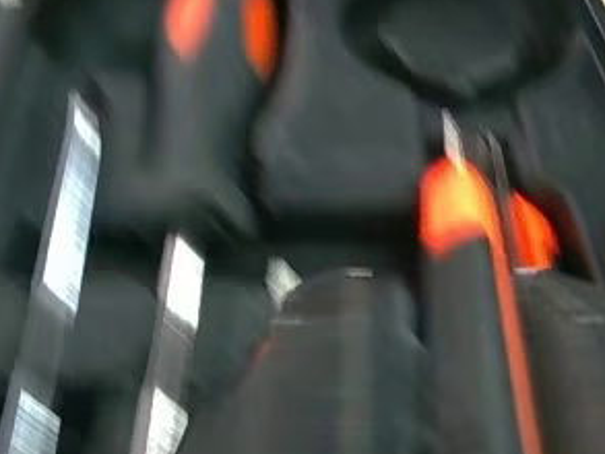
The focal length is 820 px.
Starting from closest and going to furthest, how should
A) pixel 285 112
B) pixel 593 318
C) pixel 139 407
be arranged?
pixel 593 318 → pixel 139 407 → pixel 285 112

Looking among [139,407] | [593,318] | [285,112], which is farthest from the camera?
[285,112]

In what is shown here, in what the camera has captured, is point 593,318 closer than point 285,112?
Yes

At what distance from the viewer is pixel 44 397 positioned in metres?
0.131

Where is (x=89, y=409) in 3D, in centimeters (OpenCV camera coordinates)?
(-3.3, 2.9, 13.0)

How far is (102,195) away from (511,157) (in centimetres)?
8.2

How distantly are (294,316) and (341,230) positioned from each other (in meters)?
0.085

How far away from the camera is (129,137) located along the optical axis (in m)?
0.172

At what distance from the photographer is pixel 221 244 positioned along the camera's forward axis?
0.510 feet

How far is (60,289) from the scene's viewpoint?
0.145m

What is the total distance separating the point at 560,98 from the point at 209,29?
3.07 inches

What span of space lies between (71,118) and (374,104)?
0.063 meters

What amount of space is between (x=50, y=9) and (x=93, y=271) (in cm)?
7.6

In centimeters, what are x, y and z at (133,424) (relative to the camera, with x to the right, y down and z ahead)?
(-2.6, 3.1, 12.8)

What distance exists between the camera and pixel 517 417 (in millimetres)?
69

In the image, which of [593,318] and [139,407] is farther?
[139,407]

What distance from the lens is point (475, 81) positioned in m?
0.183

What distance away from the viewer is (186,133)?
0.533 feet

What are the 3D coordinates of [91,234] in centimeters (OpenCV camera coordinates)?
(-3.9, 0.2, 15.6)

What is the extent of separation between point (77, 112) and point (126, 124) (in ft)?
0.036

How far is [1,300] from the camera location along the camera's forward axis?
0.469 ft

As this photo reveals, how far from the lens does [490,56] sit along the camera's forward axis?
0.620 ft

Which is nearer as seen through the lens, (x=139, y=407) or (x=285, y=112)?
(x=139, y=407)
